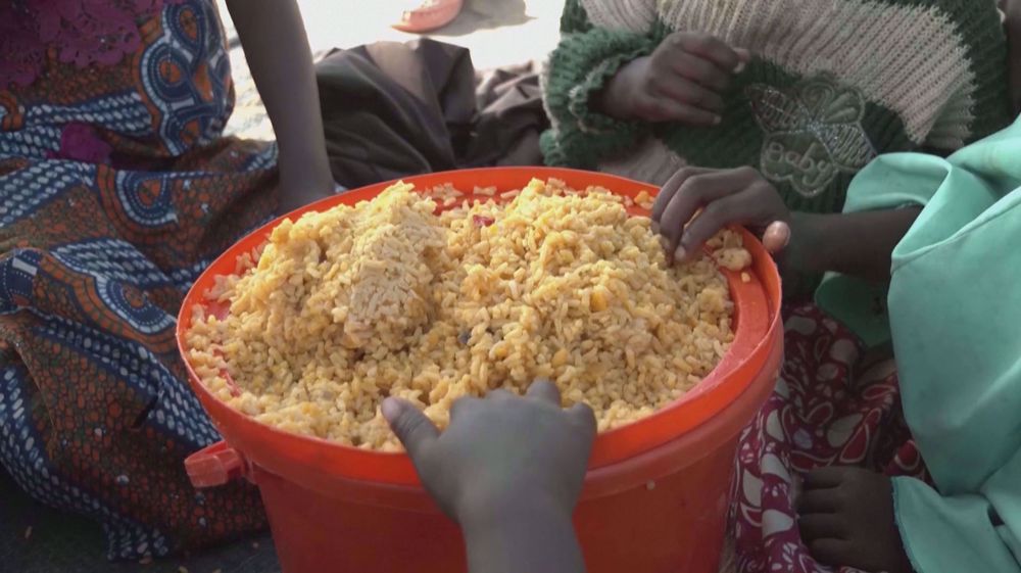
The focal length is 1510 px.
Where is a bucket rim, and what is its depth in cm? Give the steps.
Location: (604, 445)
Edges: (192, 384), (776, 319)
Size in pixels = √((776 - 192)² + (384 - 319)²) = 588 px
True size ≈ 31.0 cm
Distance = focal length × true size / size in pixels = 1510 × 31.0 / 588 = 79.6 cm
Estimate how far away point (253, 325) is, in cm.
85.6
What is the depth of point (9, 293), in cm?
104.1
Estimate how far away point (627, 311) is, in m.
0.831
